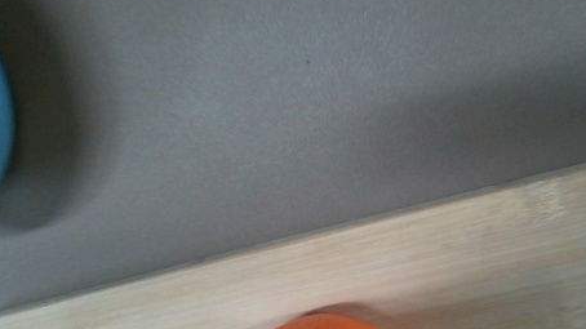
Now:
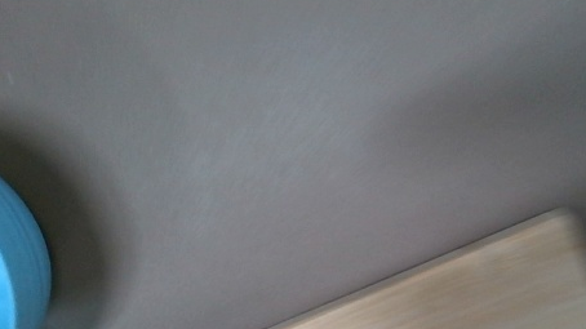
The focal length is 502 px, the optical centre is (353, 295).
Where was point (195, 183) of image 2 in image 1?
[202, 57]
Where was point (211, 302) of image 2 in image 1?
[198, 203]
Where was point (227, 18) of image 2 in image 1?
out of view
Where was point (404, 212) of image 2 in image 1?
[440, 132]
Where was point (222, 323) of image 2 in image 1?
[207, 229]
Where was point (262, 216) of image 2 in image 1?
[275, 109]
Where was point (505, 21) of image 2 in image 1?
out of view
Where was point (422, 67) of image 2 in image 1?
out of view
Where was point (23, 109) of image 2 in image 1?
out of view
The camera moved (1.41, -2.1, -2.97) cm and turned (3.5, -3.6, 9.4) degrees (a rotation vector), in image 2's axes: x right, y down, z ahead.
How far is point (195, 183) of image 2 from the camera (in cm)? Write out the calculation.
Match in image 1: (202, 57)
Lens distortion: small
With the camera's turn undone = (202, 57) rotated by (-3.5, 3.6, -9.4) degrees = (206, 121)
Disparity in y = 121 − 183 = -62 px
Pixels from centre = 121 − 295 = -174 px
Depth = (focal length × move down − pixels from centre × move ahead) ÷ disparity = (502 × (-2.1) − (-174) × (-2.97)) ÷ (-62) = (-1054.2 − 516.78) ÷ (-62) = -1570.98 ÷ (-62) = 25.3 cm
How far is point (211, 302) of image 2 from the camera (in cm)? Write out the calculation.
Match in image 1: (198, 203)
Lens distortion: small
With the camera's turn undone = (198, 203) rotated by (-3.5, 3.6, -9.4) degrees = (223, 259)
Disparity in y = 259 − 302 = -43 px
Pixels from centre = 259 − 295 = -36 px
Depth = (focal length × move down − pixels from centre × move ahead) ÷ disparity = (502 × (-2.1) − (-36) × (-2.97)) ÷ (-43) = (-1054.2 − 106.92) ÷ (-43) = -1161.12 ÷ (-43) = 27.0 cm
